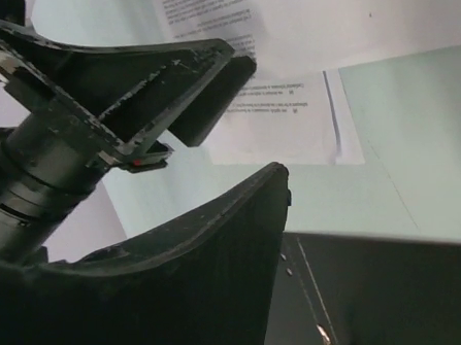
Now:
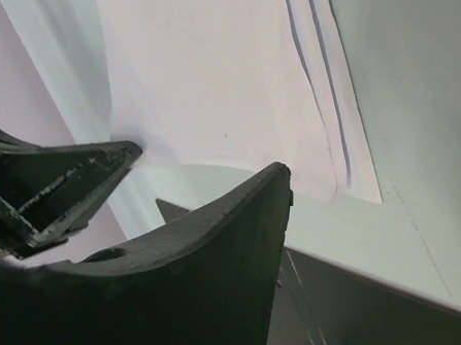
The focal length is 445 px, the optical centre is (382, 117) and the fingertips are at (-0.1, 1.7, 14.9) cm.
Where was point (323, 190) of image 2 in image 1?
[319, 157]
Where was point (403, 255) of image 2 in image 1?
[382, 204]
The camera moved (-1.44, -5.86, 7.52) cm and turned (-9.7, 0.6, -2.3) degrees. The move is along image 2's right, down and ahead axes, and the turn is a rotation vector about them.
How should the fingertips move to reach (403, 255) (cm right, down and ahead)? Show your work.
In image 1: (382, 204)
Lens distortion: small
Corrected for the turn = (382, 204) rotated by (9.7, -0.6, 2.3) degrees = (375, 127)
Parallax in y = 127 − 255 = -128 px
Pixels from centre = 127 − 117 = 10 px
Depth = (focal length × move down − pixels from centre × move ahead) ÷ parallax = (445 × (-5.86) − 10 × 7.52) ÷ (-128) = (-2607.7 − 75.2) ÷ (-128) = -2682.9 ÷ (-128) = 21.0 cm
Right of the camera = (x − centre x) × depth ÷ focal length = (403 − 382) × 21.0 ÷ 445 = 1.0 cm
Down from the camera = (y − centre y) × depth ÷ focal length = (255 − 117) × 21.0 ÷ 445 = 6.5 cm
Offset = (right, down, depth) − fingertips = (1.0, 6.5, 21.0) − (-0.1, 1.7, 14.9) = (1.1, 4.8, 6.1) cm
Would the fingertips close on that exact spot? no
